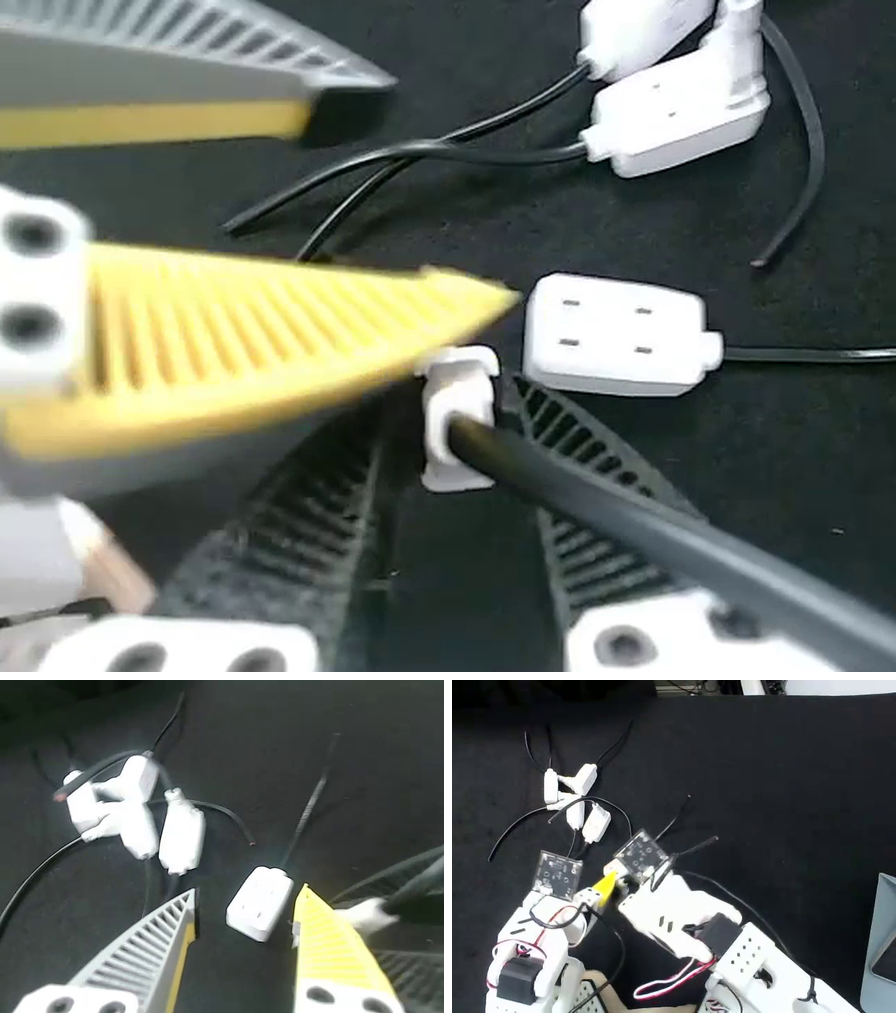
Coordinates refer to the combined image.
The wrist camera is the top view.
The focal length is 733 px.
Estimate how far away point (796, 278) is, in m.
0.234
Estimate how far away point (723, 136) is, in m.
0.243
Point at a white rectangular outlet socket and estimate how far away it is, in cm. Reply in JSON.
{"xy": [623, 340], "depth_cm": 20.9}
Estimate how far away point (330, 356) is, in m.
0.093
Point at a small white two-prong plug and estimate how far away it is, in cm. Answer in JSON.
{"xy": [447, 398], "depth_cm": 11.6}
